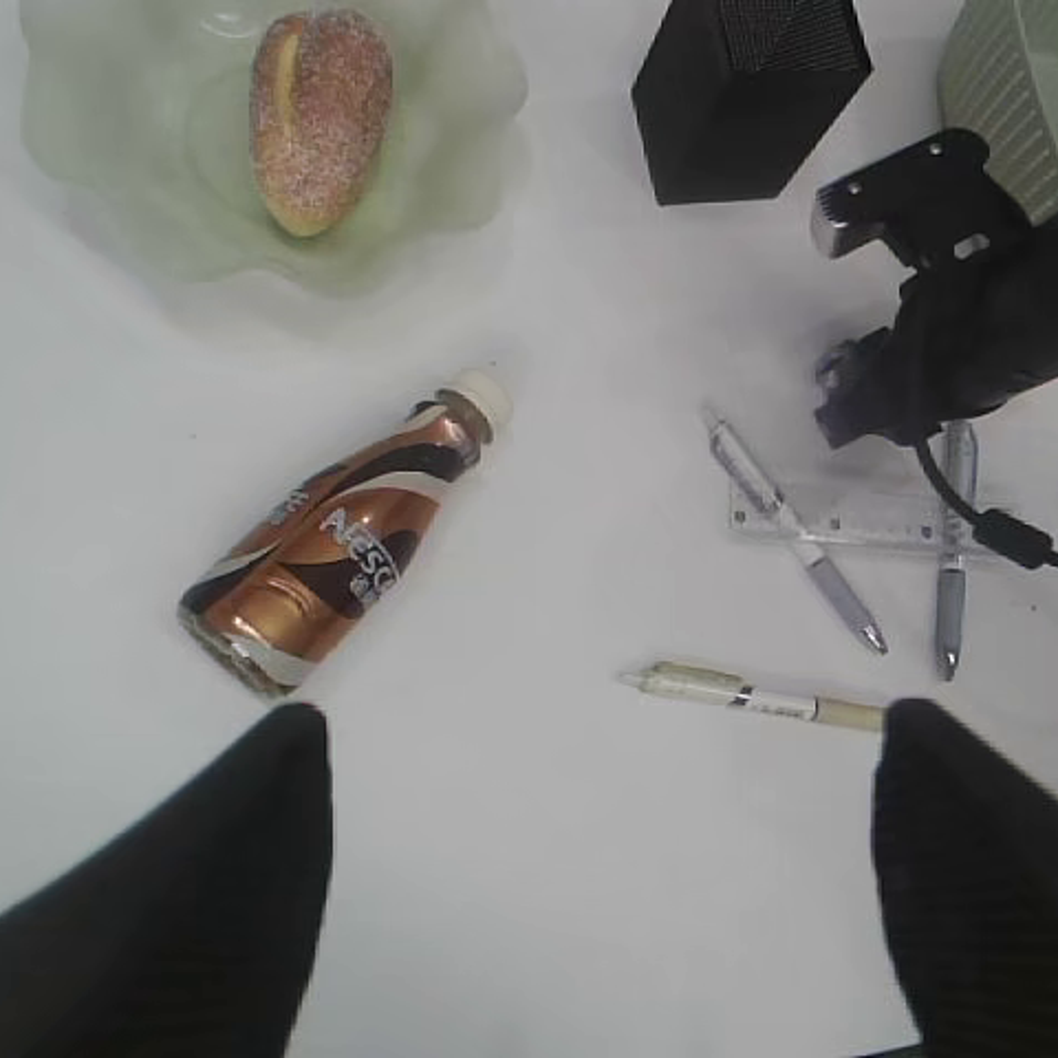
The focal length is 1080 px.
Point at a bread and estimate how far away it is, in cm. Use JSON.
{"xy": [322, 76], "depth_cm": 47.8}
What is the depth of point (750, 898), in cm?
48.5
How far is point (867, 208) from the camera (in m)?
0.402
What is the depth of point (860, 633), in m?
0.531
